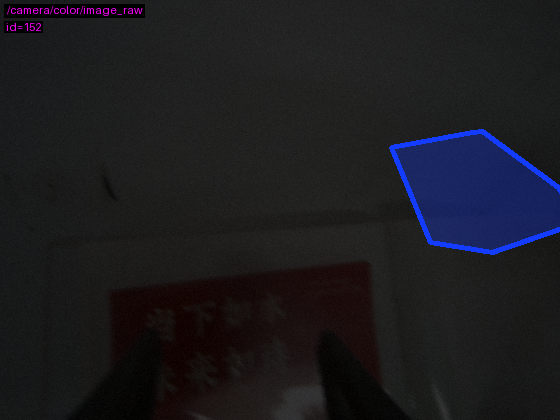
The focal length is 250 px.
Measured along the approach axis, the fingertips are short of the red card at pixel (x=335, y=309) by 37 millimeters.
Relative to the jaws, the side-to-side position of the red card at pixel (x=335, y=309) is 50 millimeters to the right.
